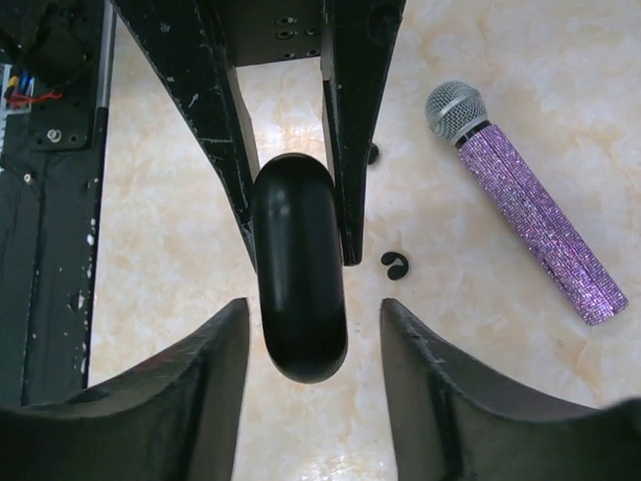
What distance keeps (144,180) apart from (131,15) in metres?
0.394

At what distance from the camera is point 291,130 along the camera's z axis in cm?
45.4

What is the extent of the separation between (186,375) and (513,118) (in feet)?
1.373

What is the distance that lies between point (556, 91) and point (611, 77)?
1.97 inches

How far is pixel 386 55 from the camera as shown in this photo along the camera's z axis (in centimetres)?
11.4

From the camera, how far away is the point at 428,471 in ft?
0.266

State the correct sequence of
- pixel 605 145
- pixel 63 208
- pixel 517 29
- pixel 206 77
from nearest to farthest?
pixel 206 77 → pixel 605 145 → pixel 517 29 → pixel 63 208

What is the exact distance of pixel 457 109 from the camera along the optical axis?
0.380 meters

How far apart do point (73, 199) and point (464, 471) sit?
0.505 meters

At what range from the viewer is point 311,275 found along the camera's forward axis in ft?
0.407

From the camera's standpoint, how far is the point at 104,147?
48.7cm

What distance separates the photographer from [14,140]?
49.6 centimetres

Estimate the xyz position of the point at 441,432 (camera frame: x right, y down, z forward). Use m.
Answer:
(0.020, 0.031, 0.073)

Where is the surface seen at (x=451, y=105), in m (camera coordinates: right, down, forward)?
(0.110, -0.114, 0.381)

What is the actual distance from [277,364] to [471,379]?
0.063 m

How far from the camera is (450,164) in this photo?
422 mm

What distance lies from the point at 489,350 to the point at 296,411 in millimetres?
179

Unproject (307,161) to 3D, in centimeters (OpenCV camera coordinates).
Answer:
(-0.4, -2.3, 13.0)

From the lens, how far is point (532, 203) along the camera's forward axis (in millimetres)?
366

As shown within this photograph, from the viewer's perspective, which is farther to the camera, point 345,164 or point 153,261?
point 153,261

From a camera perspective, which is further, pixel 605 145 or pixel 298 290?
pixel 605 145

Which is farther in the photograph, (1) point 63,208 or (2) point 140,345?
(1) point 63,208

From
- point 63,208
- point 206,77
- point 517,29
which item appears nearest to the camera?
point 206,77
